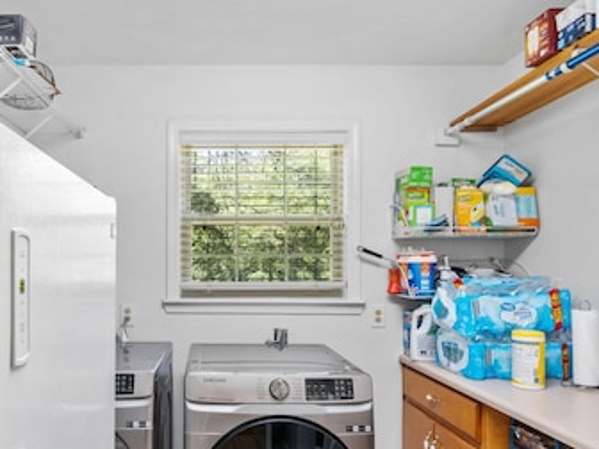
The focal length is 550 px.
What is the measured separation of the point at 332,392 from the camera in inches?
78.1

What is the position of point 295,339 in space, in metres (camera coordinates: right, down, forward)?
(-0.03, 0.63, 2.96)

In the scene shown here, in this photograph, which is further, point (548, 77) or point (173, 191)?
point (173, 191)

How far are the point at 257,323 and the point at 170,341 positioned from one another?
0.49 meters

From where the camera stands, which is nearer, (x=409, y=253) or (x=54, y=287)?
(x=54, y=287)

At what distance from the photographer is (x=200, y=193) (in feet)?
9.91

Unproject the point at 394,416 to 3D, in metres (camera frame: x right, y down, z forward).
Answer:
(0.50, 1.04, 2.98)

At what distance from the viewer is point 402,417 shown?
2.96 m

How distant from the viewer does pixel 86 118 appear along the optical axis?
290cm

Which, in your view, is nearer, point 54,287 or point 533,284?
point 54,287

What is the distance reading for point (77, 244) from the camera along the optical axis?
985 millimetres

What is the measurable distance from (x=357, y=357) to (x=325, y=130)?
1.24 m

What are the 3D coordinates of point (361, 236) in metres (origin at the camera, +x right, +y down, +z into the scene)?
(0.32, 0.07, 3.07)

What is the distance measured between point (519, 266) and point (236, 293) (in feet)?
4.91

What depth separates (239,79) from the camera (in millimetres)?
3047

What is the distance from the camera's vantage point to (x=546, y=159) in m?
2.92

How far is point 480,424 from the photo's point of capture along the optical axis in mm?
2121

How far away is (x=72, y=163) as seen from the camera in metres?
2.88

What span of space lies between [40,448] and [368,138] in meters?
2.63

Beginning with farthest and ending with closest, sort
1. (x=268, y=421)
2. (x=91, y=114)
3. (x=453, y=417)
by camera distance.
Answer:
(x=91, y=114) > (x=453, y=417) > (x=268, y=421)

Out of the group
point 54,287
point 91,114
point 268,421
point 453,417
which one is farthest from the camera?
point 91,114

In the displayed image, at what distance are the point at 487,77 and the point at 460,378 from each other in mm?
1720

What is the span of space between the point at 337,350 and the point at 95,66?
2019 mm
